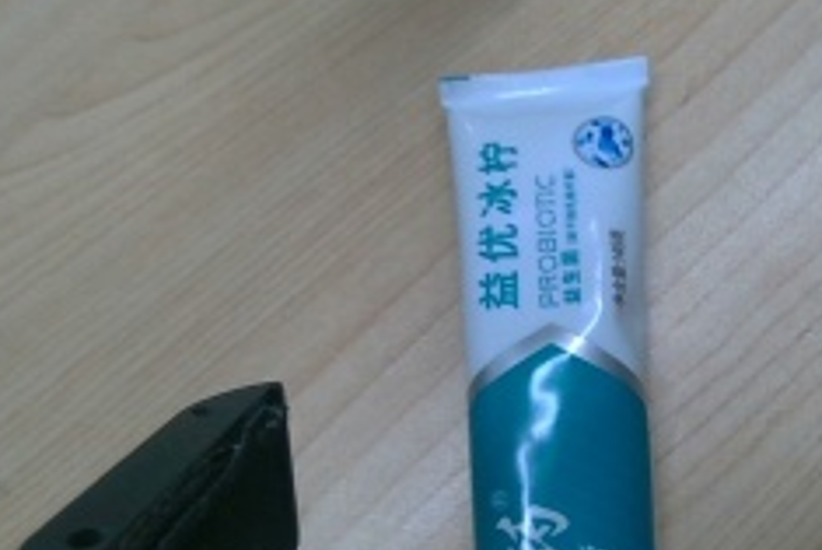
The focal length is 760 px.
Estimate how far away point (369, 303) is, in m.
0.174
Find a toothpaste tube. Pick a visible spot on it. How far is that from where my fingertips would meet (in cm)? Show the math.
Where the fingertips would meet: pixel (593, 425), depth ≈ 11.4 cm
Toothpaste tube: pixel (547, 124), depth ≈ 16.3 cm
Ahead = object depth − fingertip depth = 16.3 − 11.4 = 4.9 cm
Right of the fingertips ≈ -0.6 cm
Down from the fingertips ≈ -6.1 cm
Distance = √(ahead² + right² + down²) = √(4.9² + (-0.6)² + (-6.1)²) = 7.8 cm
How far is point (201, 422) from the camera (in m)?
0.083
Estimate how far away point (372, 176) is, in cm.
17.9
